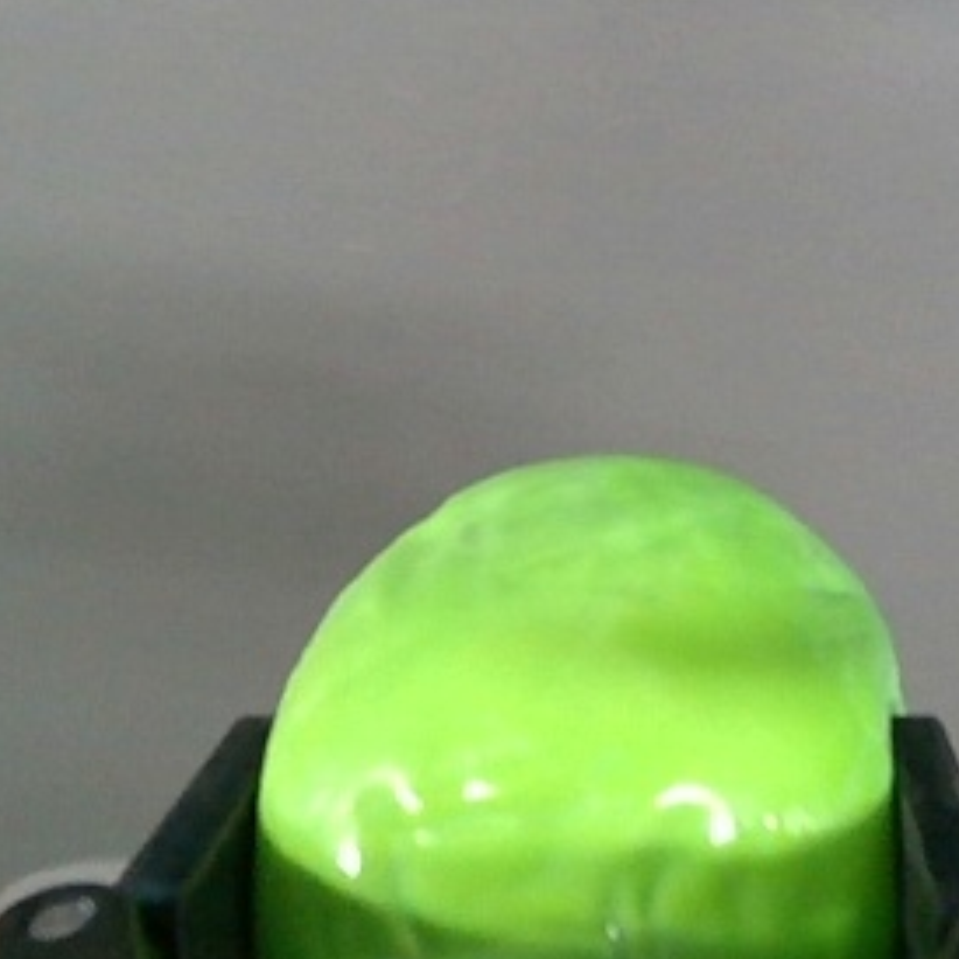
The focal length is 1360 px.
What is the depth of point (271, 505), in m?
0.56
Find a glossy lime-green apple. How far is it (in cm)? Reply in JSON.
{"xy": [582, 862], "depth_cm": 12.8}
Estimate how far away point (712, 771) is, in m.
0.13
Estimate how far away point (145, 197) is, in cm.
53.6
